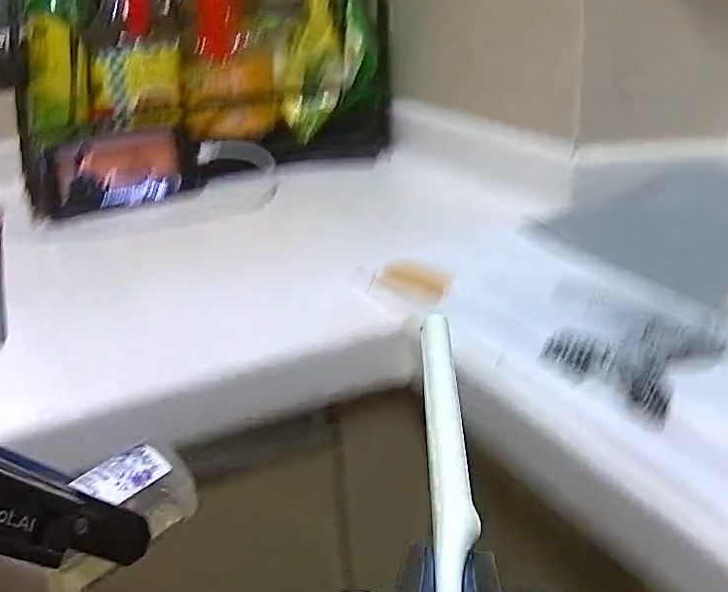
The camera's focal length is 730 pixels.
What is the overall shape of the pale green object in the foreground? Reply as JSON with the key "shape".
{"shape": "long and thin"}
Depth estimate for the spot at 4,398, please. Round it. Use a full sentence.
The spot at 4,398 appears at a camera distance of 38 centimeters.
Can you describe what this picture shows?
A blurry view of a white corner counter with colorful bottles and packets in a dark rack, a small tan item, some dark objects on the right, and a pale green stick-like object in the foreground.
depth of the point at 455,485
Round it. Use a full sentence.
The point at 455,485 lies at roughly 13 centimeters from the camera.
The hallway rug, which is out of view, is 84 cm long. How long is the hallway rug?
84 cm
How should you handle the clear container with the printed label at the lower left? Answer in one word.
Gently
Work out how far the point at 455,485 is from the spot at 676,448. Round it. Use a full sentence.
Measured point to point, the point at 455,485 and the spot at 676,448 are 20 centimeters apart.
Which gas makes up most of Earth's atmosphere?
Nitrogen
